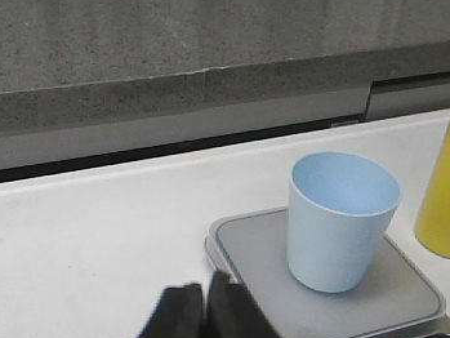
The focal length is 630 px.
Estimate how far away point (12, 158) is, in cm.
60.1
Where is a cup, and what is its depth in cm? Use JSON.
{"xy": [344, 196], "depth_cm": 46.0}
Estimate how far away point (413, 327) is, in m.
0.45
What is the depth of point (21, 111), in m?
0.56
